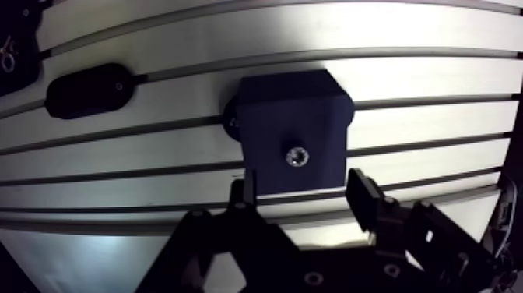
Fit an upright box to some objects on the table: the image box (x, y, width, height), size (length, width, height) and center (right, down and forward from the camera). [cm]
black oval plastic part: [44, 63, 91, 56], [10.3, 4.3, 1.9], [-16.7, -5.3, 24.9] cm

